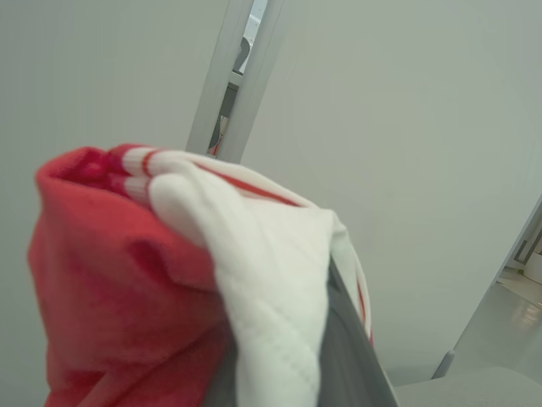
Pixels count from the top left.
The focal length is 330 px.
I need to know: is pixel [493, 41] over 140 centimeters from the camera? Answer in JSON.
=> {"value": false}
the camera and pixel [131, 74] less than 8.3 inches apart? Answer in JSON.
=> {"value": false}
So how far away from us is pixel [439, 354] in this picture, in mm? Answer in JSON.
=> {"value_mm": 1029}
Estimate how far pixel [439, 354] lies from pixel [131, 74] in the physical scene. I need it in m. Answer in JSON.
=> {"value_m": 1.164}
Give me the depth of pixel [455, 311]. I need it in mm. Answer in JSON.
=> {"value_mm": 983}
